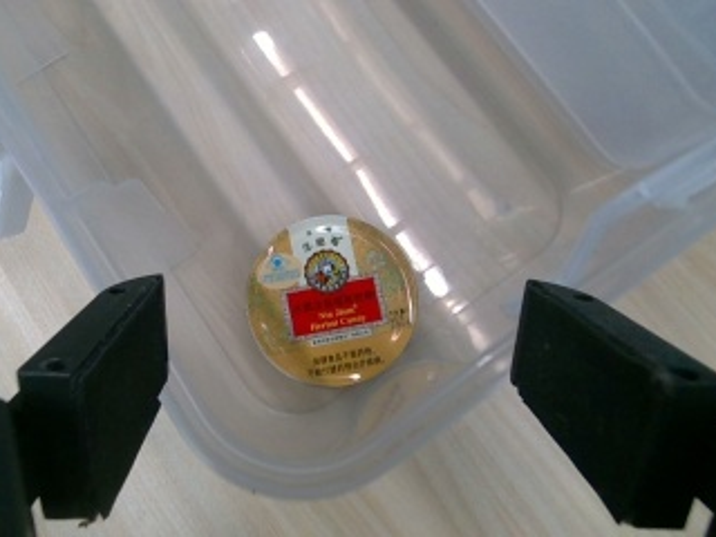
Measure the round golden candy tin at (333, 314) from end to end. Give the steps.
Actual span: about 6.9 cm
Edges: (333, 215), (333, 385)
Span in the image = 385 - 215 = 170 px
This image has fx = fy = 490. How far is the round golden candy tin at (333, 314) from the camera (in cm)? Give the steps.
Distance = focal length * actual span / span in the image = 490 * 6.9 / 170 = 19.9 cm
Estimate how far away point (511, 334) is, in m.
0.223
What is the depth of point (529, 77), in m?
0.248
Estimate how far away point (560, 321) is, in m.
0.082
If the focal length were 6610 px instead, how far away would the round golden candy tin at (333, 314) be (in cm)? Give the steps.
Distance = focal length * actual span / span in the image = 6610 * 6.9 / 170 = 268.3 cm
